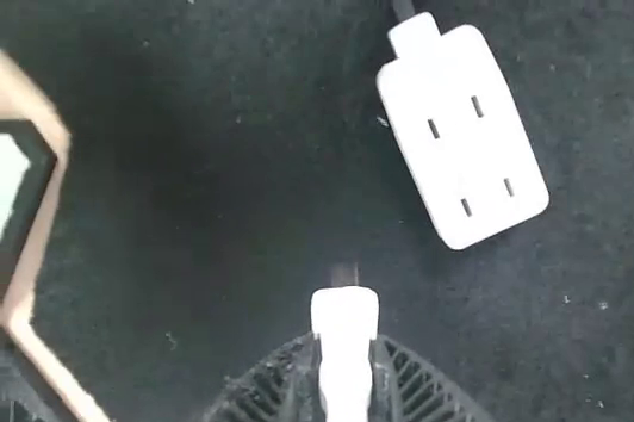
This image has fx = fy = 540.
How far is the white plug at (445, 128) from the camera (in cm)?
13.6
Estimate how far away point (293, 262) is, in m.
0.167
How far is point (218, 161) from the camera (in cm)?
15.9
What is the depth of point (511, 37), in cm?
14.9
